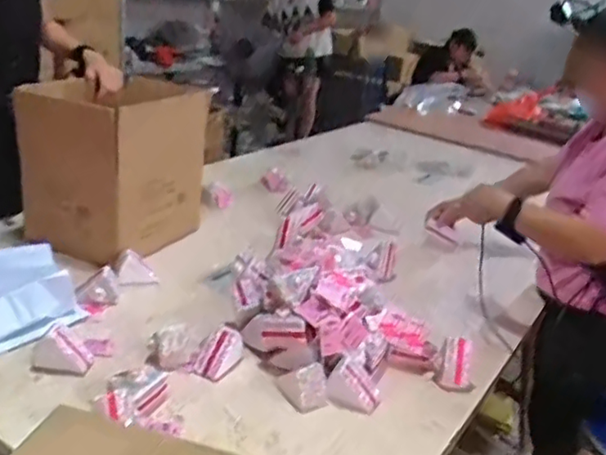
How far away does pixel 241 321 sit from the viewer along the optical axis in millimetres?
1150

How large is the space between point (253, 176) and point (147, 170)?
108.9cm

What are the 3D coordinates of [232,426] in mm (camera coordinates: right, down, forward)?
(-109, 307, 953)

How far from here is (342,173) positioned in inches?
85.72

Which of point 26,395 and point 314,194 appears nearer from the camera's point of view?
point 26,395

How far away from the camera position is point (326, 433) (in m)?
0.97

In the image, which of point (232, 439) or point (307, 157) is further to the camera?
point (307, 157)

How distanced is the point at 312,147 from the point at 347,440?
4.579ft

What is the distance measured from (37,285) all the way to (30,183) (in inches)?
14.20

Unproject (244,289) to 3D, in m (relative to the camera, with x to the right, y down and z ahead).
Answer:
(-0.110, 0.118, 1.172)

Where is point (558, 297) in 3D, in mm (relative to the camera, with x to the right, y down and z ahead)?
(578, 159, 1390)

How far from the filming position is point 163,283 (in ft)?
4.23

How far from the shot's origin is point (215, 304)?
129.8 centimetres

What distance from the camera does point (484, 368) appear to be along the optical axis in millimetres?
1237

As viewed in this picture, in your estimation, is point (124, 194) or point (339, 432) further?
point (124, 194)

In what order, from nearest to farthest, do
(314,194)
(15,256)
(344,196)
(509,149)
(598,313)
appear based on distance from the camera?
(15,256), (598,313), (314,194), (344,196), (509,149)

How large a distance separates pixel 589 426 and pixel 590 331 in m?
0.26

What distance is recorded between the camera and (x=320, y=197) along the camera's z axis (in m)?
1.74

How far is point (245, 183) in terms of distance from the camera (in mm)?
2475

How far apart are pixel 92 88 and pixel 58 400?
0.79 m

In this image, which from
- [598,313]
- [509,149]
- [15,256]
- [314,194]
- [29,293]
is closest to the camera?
[29,293]

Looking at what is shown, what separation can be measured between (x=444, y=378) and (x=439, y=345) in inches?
2.36

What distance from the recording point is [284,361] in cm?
112.9
